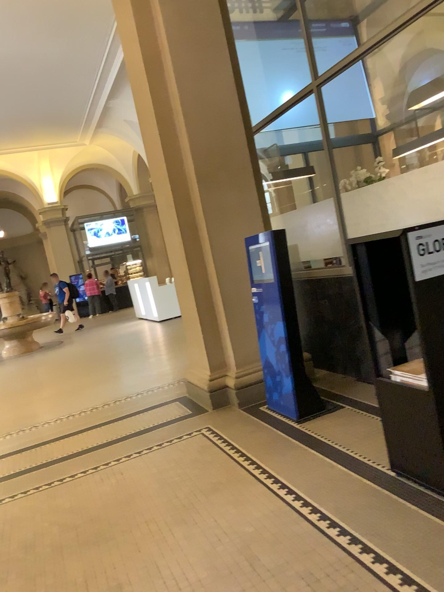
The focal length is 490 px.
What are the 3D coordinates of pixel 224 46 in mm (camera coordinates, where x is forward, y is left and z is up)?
(4246, -13, 2150)

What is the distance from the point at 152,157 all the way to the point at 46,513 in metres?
2.95

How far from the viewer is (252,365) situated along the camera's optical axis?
4199mm

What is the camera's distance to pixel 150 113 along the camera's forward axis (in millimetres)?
4379

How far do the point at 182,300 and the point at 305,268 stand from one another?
122 centimetres

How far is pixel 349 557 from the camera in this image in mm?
1979

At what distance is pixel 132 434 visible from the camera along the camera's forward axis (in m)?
4.03

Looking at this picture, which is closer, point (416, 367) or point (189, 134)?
point (416, 367)

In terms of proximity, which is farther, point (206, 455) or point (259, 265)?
point (259, 265)

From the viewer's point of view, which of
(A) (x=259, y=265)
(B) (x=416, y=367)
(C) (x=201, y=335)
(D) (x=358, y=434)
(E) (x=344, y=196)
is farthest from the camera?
(C) (x=201, y=335)

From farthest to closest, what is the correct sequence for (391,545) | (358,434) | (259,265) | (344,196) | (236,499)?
(344,196) > (259,265) > (358,434) > (236,499) > (391,545)

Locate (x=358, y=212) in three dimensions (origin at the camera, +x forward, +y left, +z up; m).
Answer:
(3.88, -1.08, 0.65)

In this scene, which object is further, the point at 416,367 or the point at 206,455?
the point at 206,455

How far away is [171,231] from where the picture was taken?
444cm

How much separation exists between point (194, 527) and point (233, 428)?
50.8 inches

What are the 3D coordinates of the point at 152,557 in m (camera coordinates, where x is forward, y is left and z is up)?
(2.26, 0.32, -1.21)

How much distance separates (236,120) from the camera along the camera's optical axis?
14.1ft

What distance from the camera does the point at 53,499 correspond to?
3129mm

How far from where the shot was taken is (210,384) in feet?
14.5

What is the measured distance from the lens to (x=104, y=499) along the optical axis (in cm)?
295

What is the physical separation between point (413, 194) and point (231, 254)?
5.26 ft

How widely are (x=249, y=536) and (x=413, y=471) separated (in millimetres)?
858

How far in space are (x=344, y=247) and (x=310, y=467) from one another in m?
1.94
